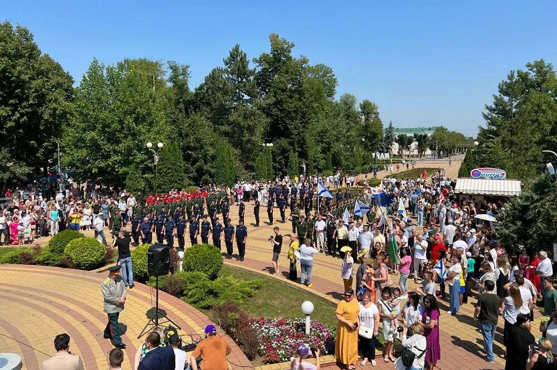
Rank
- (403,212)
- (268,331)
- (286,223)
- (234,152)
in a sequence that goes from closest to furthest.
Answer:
(268,331), (403,212), (286,223), (234,152)

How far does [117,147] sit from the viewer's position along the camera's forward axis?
2877cm

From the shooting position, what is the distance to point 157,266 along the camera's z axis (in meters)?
8.51

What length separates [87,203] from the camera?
2059cm

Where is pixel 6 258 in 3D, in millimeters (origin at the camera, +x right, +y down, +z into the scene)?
(-9827, 2655, 14531)

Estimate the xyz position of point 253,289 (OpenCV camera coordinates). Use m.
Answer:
(-0.73, 3.02, 11.65)

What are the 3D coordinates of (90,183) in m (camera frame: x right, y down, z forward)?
(-15.10, -0.09, 32.31)

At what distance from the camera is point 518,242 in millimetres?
14039

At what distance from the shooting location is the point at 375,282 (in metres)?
9.23

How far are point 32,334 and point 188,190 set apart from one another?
72.7ft

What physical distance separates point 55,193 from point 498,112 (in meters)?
52.5

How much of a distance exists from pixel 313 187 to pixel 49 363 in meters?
23.7

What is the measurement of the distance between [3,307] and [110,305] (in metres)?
4.61

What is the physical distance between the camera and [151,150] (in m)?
30.3

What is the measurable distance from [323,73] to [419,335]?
71749 mm

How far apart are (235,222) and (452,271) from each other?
1424 centimetres

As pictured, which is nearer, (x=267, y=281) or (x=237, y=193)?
(x=267, y=281)

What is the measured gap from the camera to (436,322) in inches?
283

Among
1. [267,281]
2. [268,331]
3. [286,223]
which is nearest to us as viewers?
[268,331]

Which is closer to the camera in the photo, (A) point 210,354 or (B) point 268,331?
(A) point 210,354

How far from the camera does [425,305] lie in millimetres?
7230

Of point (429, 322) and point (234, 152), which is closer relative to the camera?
point (429, 322)

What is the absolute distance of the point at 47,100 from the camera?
33.8m
